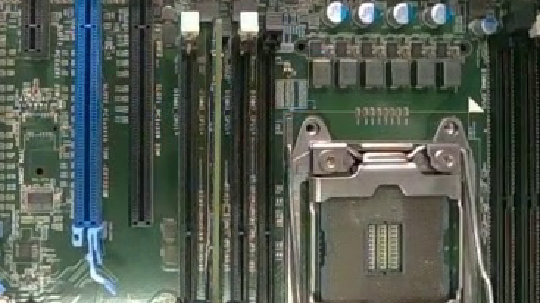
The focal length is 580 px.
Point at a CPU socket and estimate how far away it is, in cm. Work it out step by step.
Location: (387, 274)
Edge pixels: (285, 243), (481, 247)
Size in the image = sqrt((481 - 285)^2 + (247 - 243)^2) = 196 px
Actual size: about 7.9 cm
Depth = focal length * actual size / size in the image = 580 * 7.9 / 196 = 23.4 cm
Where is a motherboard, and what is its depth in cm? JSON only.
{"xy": [96, 115], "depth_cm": 22.4}
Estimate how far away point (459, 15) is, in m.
0.24
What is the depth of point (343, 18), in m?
0.23
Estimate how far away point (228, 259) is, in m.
0.23
